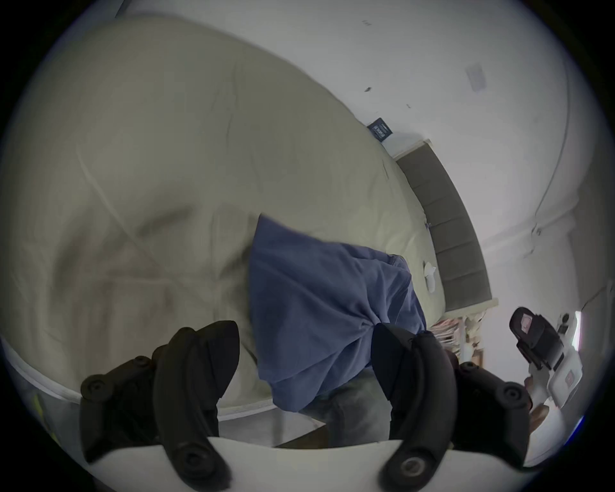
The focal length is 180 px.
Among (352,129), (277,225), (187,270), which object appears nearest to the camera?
(187,270)

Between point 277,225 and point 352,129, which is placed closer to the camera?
point 277,225

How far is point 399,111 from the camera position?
89.5cm

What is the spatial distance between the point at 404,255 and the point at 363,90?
0.993 m

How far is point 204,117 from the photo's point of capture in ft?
0.556

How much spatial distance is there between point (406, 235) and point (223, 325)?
64.6cm

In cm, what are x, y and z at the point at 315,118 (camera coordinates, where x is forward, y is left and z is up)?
(39.8, -2.0, 33.5)

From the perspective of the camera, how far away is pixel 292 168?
254mm

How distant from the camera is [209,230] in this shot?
0.143 metres

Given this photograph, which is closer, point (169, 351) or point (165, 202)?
point (169, 351)

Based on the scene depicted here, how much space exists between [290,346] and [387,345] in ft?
0.249

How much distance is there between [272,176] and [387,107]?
1187 mm

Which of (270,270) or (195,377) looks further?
(270,270)

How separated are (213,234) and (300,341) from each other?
0.115m

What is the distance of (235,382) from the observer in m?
0.112

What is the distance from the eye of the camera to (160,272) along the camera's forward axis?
4.06 inches

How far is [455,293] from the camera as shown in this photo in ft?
2.386

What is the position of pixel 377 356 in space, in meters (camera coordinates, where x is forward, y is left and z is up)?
(0.091, -0.042, -0.066)

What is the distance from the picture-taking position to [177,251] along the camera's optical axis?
11.8 cm

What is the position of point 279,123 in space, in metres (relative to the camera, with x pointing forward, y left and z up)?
(0.275, 0.051, 0.220)

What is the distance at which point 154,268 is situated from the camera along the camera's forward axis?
10.1 cm

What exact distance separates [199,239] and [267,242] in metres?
0.059

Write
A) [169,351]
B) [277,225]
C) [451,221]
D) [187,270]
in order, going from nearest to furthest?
[169,351], [187,270], [277,225], [451,221]
